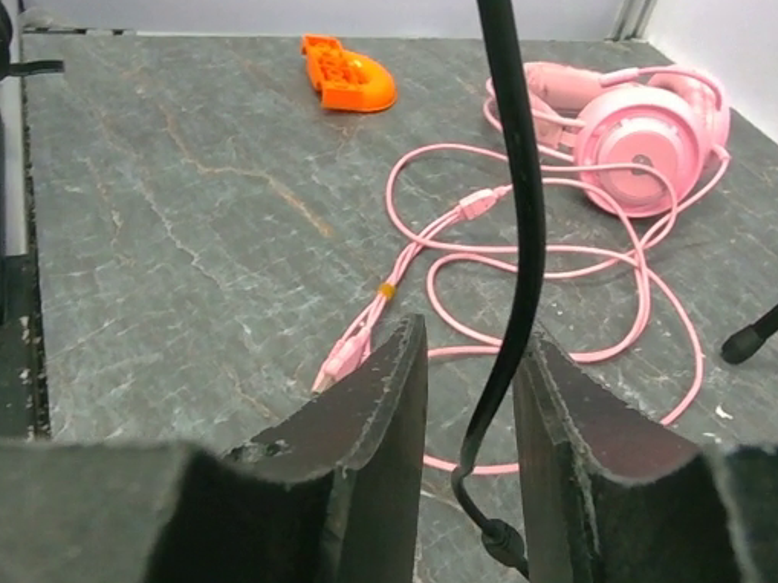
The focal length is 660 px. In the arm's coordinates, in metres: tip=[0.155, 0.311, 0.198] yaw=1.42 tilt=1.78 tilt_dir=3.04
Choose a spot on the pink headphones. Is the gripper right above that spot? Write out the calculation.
Pink headphones: pixel (653, 124)
Spot straight below the gripper: (469, 324)
Gap right in the picture ≈ 0.161 m
Gap up in the picture ≈ 0.333 m
Picture right, in the arm's axes = (cos(yaw), sin(yaw)) = (cos(1.42), sin(1.42)) = (0.150, 0.989)
Picture up, in the arm's axes = (-sin(yaw), cos(yaw)) = (-0.989, 0.150)
Move = gap right * picture right + gap up * picture up = 0.161 * (0.150, 0.989) + 0.333 * (-0.989, 0.150) = (-0.305, 0.209) m
Target = tip + move = (0.155, 0.311) + (-0.305, 0.209) = (-0.150, 0.520) m
Distance to move = sqrt((-0.305)^2 + 0.209^2) = 0.370 m
Lined up (within 0.02 m)? 0.370 >= 0.02, so no
